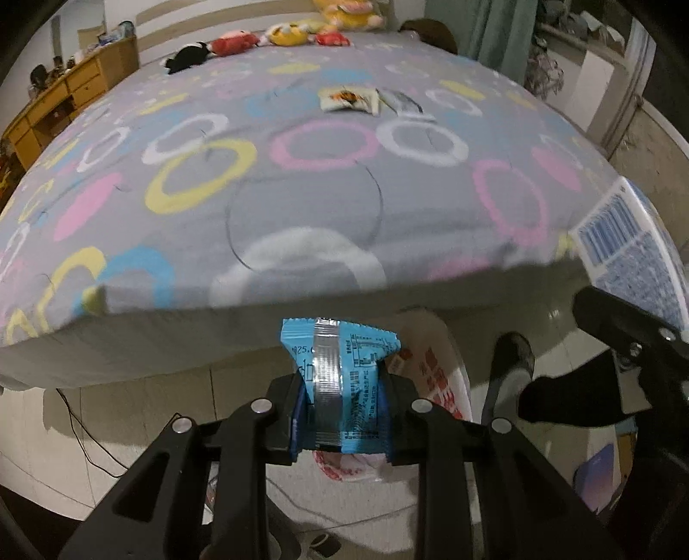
- pixel (342, 234) or pixel (529, 152) nearer to camera
- Pixel (342, 234).
- What is the depth value of pixel (510, 401)?
- Approx. 46.5cm.
- How far off is pixel (432, 206) from pixel (336, 176)?
- Approx. 7.3cm.
